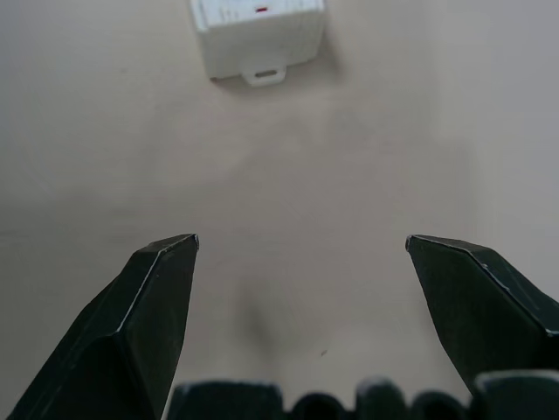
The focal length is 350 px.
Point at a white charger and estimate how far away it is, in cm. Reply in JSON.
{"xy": [249, 38], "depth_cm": 14.3}
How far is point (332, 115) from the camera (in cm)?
17.1
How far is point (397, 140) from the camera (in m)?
0.172
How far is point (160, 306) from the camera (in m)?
0.071
